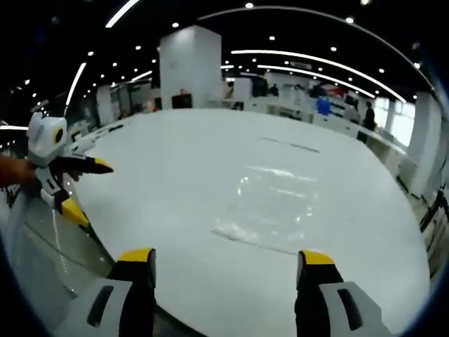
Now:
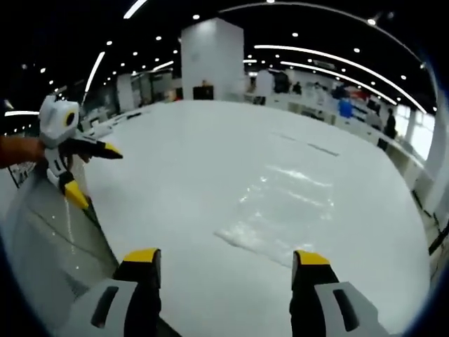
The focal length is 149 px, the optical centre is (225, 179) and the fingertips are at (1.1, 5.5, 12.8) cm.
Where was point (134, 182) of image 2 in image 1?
[127, 194]
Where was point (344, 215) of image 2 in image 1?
[332, 206]
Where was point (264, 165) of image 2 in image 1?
[249, 166]
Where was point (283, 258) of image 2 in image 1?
[280, 248]
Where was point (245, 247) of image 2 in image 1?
[241, 240]
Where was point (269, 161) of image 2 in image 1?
[253, 162]
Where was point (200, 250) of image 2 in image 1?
[199, 248]
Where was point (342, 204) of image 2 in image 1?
[329, 197]
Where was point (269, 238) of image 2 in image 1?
[263, 231]
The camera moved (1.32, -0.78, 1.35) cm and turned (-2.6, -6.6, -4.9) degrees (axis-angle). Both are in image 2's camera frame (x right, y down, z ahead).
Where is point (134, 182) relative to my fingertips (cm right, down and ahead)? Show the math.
Same point in image 1: (127, 194)
Lens distortion: too large to triangulate
Depth by eye ≈ 28.1 cm
Right of the camera ≈ -19.8 cm
Down from the camera ≈ 0.8 cm
Offset = (right, down, depth) − fingertips = (-19.8, 0.8, 28.1) − (1.1, 5.5, 12.8) = (-20.9, -4.7, 15.3) cm
Between the fingers? no
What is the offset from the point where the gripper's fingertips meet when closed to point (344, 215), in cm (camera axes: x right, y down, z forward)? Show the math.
Same point in image 1: (332, 206)
Lens distortion: too large to triangulate
Depth by eye ≈ 20.8 cm
Right of the camera ≈ 22.7 cm
Down from the camera ≈ 7.0 cm
Offset = (right, down, depth) − fingertips = (22.7, 7.0, 20.8) − (1.1, 5.5, 12.8) = (21.6, 1.5, 8.0) cm
Between the fingers? no
